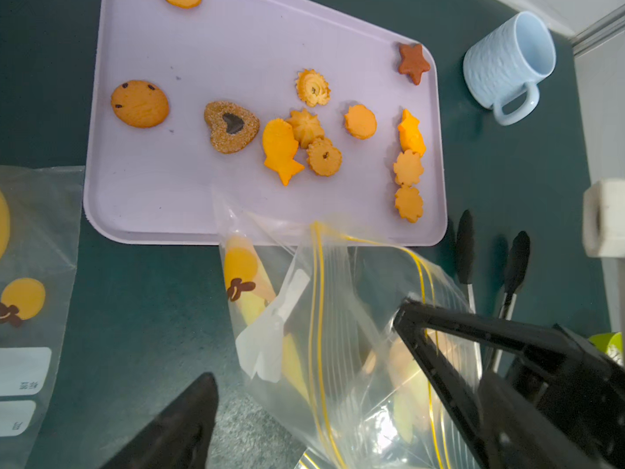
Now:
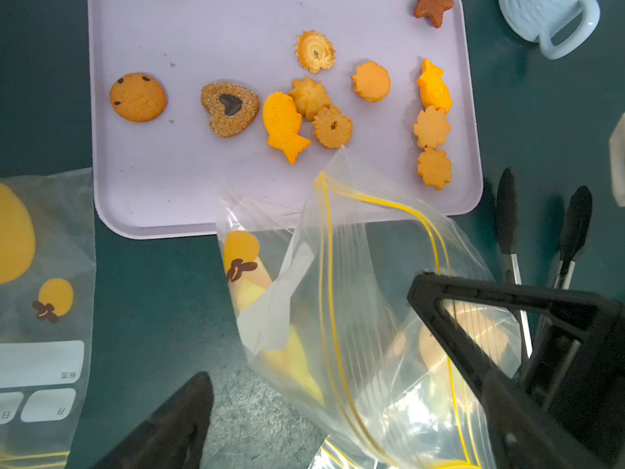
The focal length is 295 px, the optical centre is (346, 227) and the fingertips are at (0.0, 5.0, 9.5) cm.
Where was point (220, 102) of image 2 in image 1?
[223, 120]
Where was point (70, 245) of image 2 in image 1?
[49, 243]
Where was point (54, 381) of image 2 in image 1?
[11, 392]
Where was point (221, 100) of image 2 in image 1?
[224, 118]
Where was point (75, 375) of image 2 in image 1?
[36, 385]
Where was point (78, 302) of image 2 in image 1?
[49, 306]
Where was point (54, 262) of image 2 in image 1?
[26, 260]
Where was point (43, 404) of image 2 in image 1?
out of view
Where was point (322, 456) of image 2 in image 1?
out of view
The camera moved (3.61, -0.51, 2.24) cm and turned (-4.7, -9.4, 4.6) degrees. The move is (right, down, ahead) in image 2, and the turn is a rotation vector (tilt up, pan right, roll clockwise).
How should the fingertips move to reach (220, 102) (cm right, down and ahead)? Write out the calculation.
In image 1: (223, 120)
Lens distortion: small
With the camera's turn undone = (223, 120) rotated by (4.7, 9.4, -4.6) degrees = (265, 107)
Shift in x = 265 − 220 = 45 px
Pixels from centre = 265 − 346 = -81 px
Depth = (focal length × move right − pixels from centre × move ahead) ÷ shift = (295 × 3.61 − (-81) × 2.24) ÷ 45 = (1064.95 − (-181.44)) ÷ 45 = 1246.39 ÷ 45 = 27.7 cm
Right of the camera ≈ -11.8 cm
Down from the camera ≈ -10.9 cm
Offset = (right, down, depth) − fingertips = (-11.8, -10.9, 27.7) − (0.0, 5.0, 9.5) = (-11.8, -15.9, 18.2) cm
Would closing now pinch that exact spot? no
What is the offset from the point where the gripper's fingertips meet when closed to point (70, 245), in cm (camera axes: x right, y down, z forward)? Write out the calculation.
In image 1: (49, 243)
Lens distortion: small
With the camera's turn undone = (49, 243) rotated by (4.7, 9.4, -4.6) degrees = (135, 237)
Shift in x = 135 − 70 = 65 px
Pixels from centre = 135 − 346 = -211 px
Depth = (focal length × move right − pixels from centre × move ahead) ÷ shift = (295 × 3.61 − (-211) × 2.24) ÷ 65 = (1064.95 − (-472.64)) ÷ 65 = 1537.59 ÷ 65 = 23.7 cm
Right of the camera = (x − centre x) × depth ÷ focal length = (70 − 346) × 23.7 ÷ 295 = -22.2 cm
Down from the camera = (y − centre y) × depth ÷ focal length = (245 − 227) × 23.7 ÷ 295 = 1.4 cm
Offset = (right, down, depth) − fingertips = (-22.2, 1.4, 23.7) − (0.0, 5.0, 9.5) = (-22.2, -3.6, 14.2) cm
Would closing now pinch that exact spot? no
